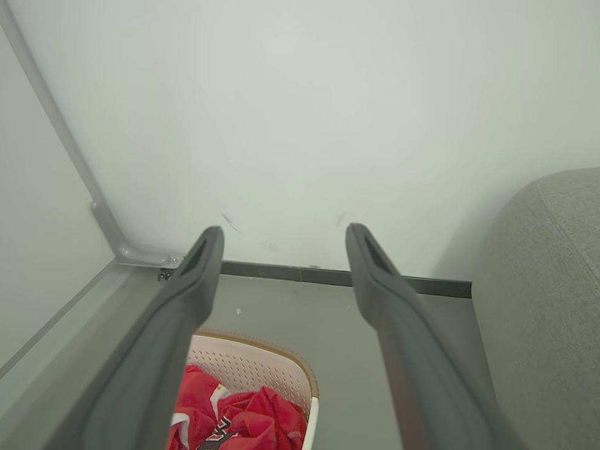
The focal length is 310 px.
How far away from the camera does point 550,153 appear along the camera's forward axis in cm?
48.9

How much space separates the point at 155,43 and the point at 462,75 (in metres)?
0.46

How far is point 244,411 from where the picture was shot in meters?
0.39

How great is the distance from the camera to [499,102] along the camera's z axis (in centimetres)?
47.1

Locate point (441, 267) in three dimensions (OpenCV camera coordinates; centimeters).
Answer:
(26.0, 8.0, 59.5)

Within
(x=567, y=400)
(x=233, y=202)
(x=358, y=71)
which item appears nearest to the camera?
(x=567, y=400)

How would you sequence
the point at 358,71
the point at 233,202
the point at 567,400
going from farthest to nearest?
the point at 233,202 → the point at 358,71 → the point at 567,400

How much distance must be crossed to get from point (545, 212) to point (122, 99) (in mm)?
666

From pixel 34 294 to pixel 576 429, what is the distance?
90.5 cm

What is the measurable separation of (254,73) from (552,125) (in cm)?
44.1

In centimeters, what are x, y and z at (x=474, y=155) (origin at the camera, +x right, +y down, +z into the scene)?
(26.5, -10.6, 50.5)

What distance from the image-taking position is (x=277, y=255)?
2.074 feet

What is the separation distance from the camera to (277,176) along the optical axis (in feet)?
1.85

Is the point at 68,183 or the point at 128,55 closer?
the point at 128,55

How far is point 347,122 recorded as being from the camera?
1.671 ft

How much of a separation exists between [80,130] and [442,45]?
638 mm

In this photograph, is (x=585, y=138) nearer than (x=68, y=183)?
Yes

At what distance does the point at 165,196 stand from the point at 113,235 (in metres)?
0.19

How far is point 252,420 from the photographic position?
361 millimetres

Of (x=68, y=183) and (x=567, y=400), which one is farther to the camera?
(x=68, y=183)

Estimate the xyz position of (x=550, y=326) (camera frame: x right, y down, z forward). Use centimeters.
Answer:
(24.4, 9.9, 31.1)

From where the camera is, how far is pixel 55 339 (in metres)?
0.65

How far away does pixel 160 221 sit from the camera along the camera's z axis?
0.64m
